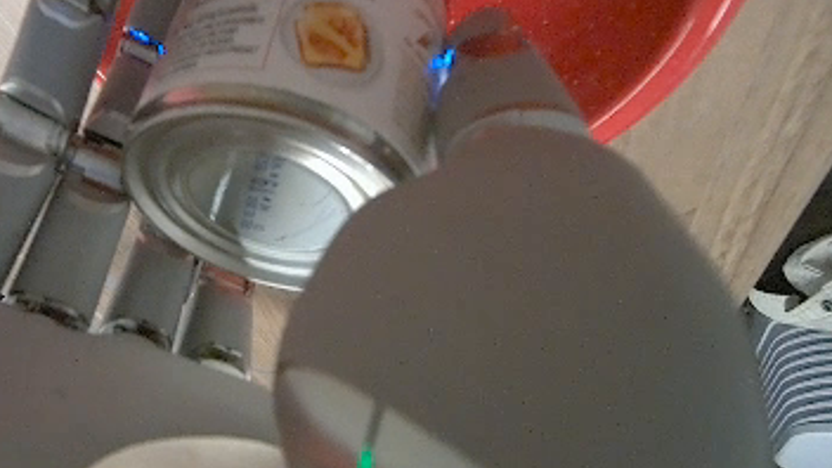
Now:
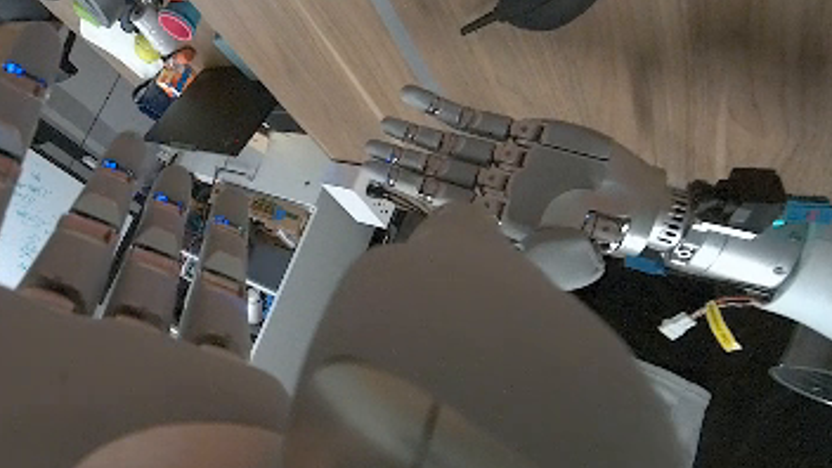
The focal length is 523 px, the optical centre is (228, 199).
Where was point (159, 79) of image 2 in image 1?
out of view
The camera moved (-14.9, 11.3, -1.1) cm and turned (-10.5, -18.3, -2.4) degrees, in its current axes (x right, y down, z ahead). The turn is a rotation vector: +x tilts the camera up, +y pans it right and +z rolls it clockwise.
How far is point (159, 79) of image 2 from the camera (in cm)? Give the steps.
In image 1: out of view, so can't triangulate
Depth ≈ 120.7 cm
